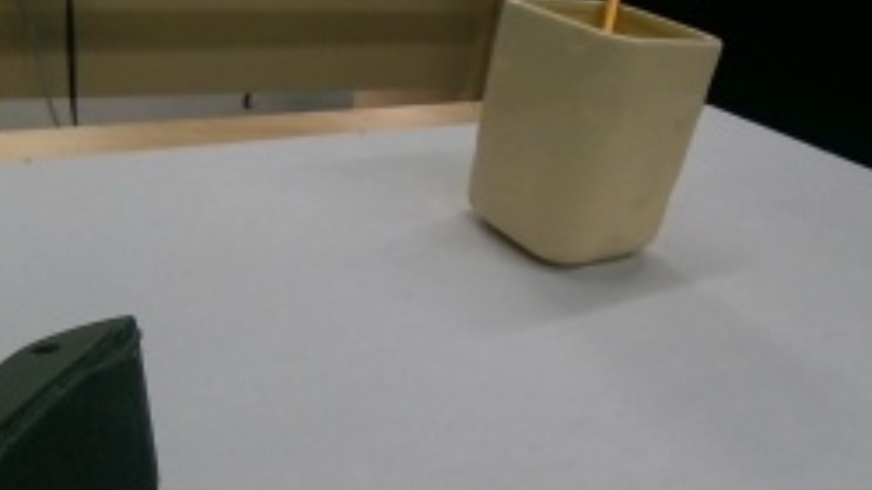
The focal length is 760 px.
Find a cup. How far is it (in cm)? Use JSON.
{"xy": [593, 127], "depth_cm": 32.9}
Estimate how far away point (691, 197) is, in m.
0.499
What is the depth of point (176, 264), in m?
0.323
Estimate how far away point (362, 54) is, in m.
1.868
